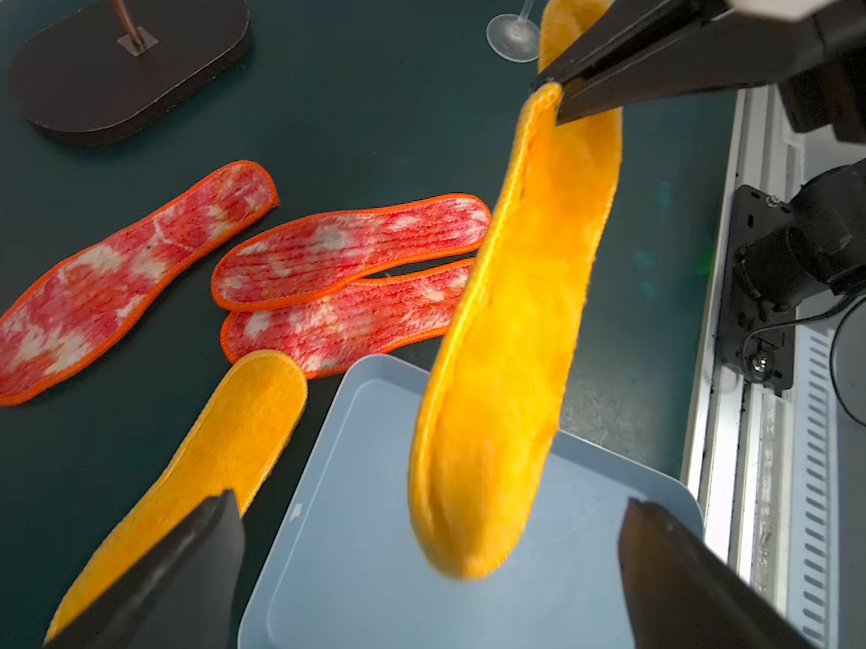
Setting something down next to the red insole at pixel (x=296, y=262) but not between the red insole at pixel (x=296, y=262) and the red-and-white insole at pixel (x=92, y=296), which side of the red insole at pixel (x=296, y=262) should it go, right or left? -> Right.
Suppose a cable pulls the red insole at pixel (x=296, y=262) and the crosswise yellow insole at pixel (x=487, y=418) toward the lens at the same speed. Does the crosswise yellow insole at pixel (x=487, y=418) arrive first? -> Yes.
If the red-and-white insole at pixel (x=92, y=296) slid steadily leftward across the picture while the red insole at pixel (x=296, y=262) stayed put, would their side-to-side gap shrink at first? -> No.
Suppose the picture is drawn on a screen starting at its bottom row. Which shows up first, the crosswise yellow insole at pixel (x=487, y=418) or the red-and-white insole at pixel (x=92, y=296)? -> The crosswise yellow insole.
